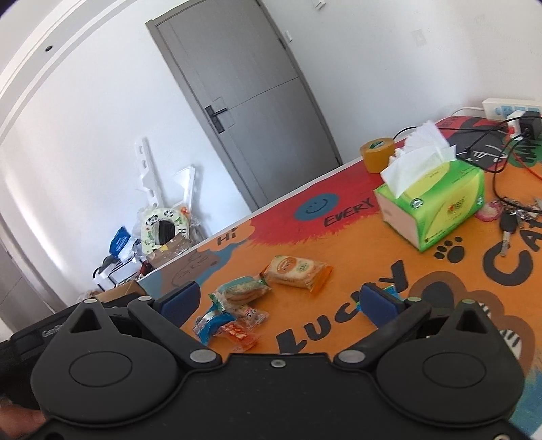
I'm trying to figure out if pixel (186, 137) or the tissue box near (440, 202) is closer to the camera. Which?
The tissue box near (440, 202).

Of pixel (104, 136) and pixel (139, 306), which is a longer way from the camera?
Pixel (104, 136).

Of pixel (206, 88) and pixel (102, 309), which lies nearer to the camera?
Pixel (102, 309).

